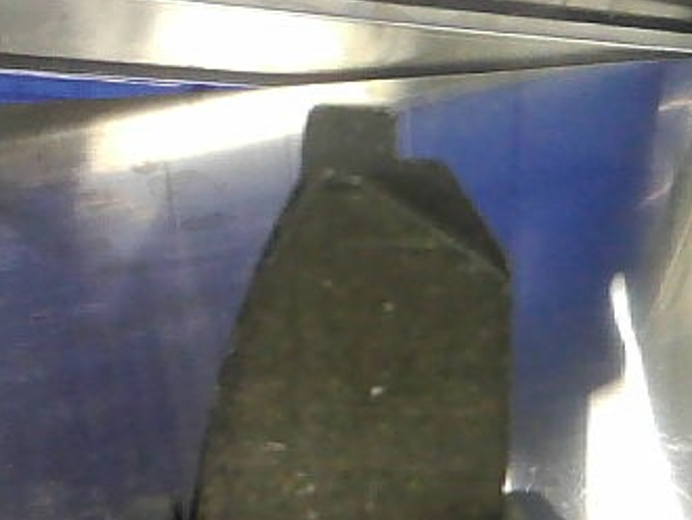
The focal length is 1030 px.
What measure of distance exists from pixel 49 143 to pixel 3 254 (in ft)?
0.314

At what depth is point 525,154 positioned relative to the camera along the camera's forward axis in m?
0.599

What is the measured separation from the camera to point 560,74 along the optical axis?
0.684 m

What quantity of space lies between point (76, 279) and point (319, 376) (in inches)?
14.63

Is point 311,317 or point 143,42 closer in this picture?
point 311,317

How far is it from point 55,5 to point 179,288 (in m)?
0.192

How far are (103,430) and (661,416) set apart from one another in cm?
23.3

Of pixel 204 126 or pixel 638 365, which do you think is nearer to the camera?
pixel 638 365

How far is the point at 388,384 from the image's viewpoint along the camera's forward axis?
115mm

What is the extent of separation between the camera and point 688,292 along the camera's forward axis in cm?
51.4

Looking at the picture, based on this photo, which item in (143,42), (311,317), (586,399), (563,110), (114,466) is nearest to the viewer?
(311,317)

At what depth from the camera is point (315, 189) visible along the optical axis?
11.2 centimetres

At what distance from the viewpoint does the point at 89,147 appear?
0.552 m

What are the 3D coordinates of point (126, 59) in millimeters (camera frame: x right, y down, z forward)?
(-125, -114, 596)

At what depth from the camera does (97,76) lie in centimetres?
60.1

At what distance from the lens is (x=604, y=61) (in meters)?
0.720

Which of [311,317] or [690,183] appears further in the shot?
[690,183]

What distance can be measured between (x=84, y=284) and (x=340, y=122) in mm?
364

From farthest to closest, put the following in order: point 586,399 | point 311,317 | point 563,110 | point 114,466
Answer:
point 563,110
point 586,399
point 114,466
point 311,317

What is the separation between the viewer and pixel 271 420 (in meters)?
0.113

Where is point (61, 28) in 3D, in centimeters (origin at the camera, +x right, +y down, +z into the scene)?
(-15.5, -12.6, 57.2)

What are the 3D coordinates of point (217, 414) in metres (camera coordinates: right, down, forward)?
(-0.014, 0.017, 0.112)

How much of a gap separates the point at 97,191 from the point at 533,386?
236 millimetres
